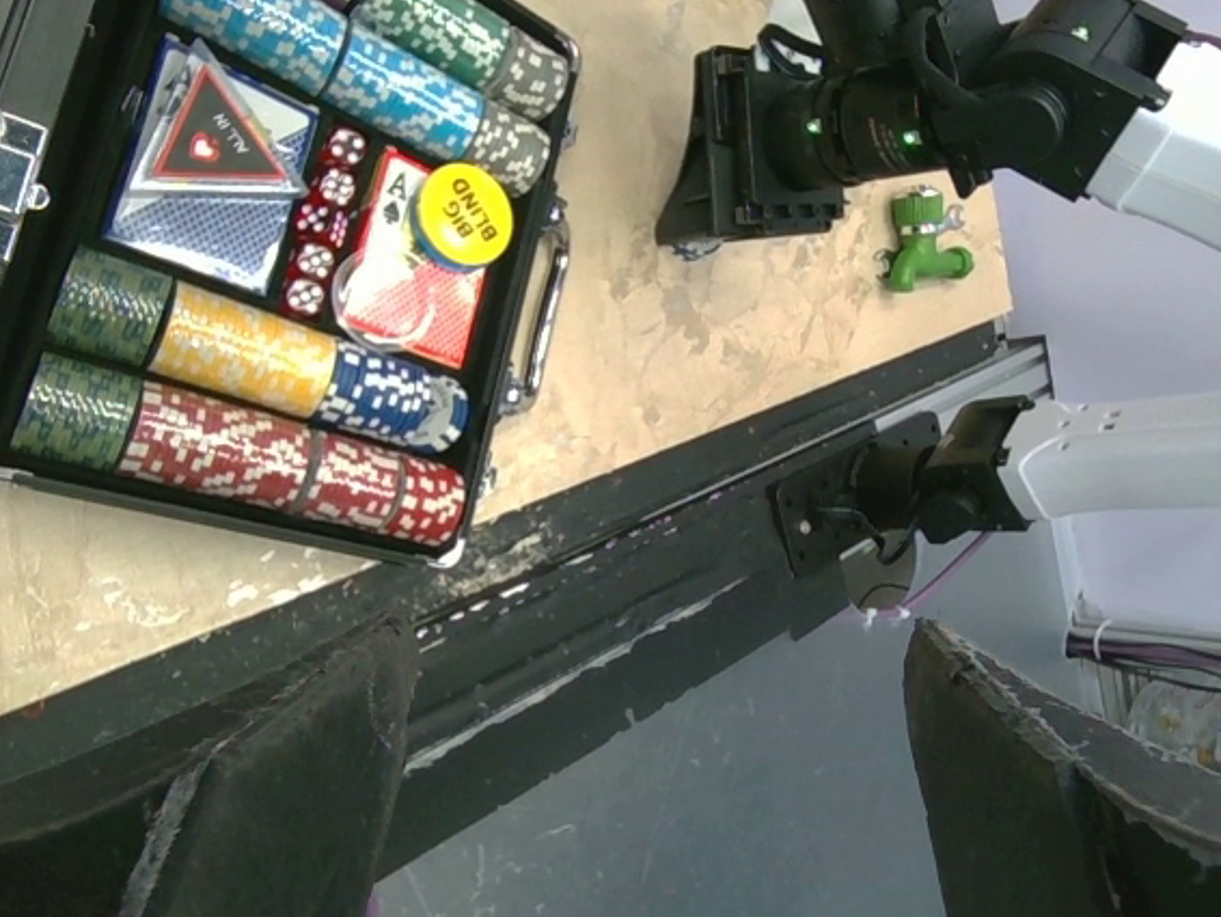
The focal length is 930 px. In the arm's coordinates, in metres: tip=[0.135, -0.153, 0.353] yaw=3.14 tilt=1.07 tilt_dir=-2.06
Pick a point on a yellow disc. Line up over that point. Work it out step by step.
Yellow disc: pixel (464, 210)
Where the gripper would land: (179, 555)
Gap right in the picture ≈ 0.113 m
Gap up in the picture ≈ 0.169 m
Picture right, in the arm's axes = (cos(yaw), sin(yaw)) = (cos(3.14), sin(3.14)) = (-1.000, 0.002)
Picture up, in the arm's axes = (-sin(yaw), cos(yaw)) = (-0.002, -1.000)
Move = gap right × picture right + gap up × picture up = 0.113 × (-1.000, 0.002) + 0.169 × (-0.002, -1.000) = (-0.113, -0.169) m
Target = tip + move = (0.135, -0.153) + (-0.113, -0.169) = (0.022, -0.322) m
Distance to move = √((-0.113)² + (-0.169)²) = 0.203 m
Lined up before the move (within 0.02 m)? 0.203 ≥ 0.02, so no
